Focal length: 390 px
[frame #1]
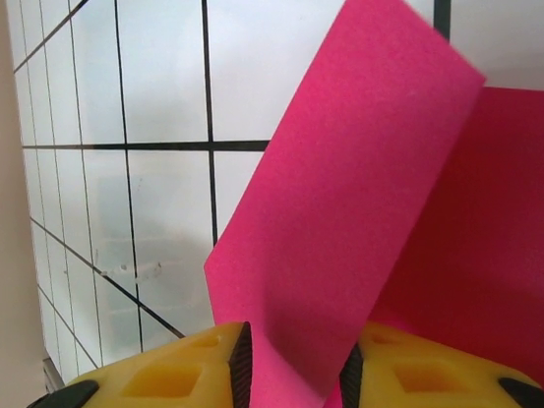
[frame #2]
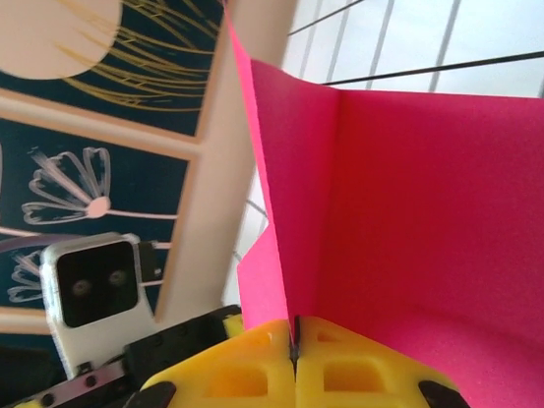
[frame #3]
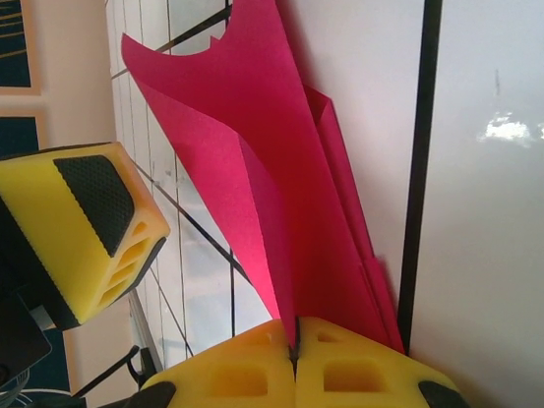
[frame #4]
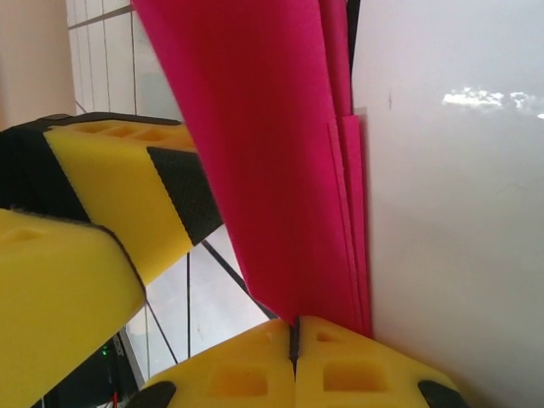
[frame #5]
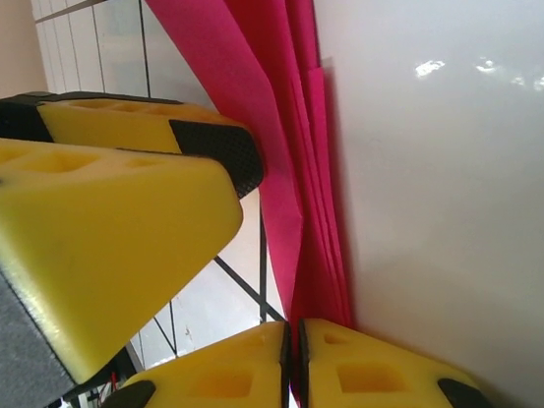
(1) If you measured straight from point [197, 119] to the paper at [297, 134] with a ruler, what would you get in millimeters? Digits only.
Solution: 31
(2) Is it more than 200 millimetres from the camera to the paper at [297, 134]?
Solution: no
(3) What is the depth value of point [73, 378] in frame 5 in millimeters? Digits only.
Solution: 63
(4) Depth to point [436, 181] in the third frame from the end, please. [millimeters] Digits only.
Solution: 67
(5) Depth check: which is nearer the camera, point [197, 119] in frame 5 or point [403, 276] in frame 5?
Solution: point [403, 276] in frame 5
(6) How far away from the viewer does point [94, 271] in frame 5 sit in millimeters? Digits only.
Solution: 62
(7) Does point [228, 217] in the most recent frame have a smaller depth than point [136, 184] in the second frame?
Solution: yes
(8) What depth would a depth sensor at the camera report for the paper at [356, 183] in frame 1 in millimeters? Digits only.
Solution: 74
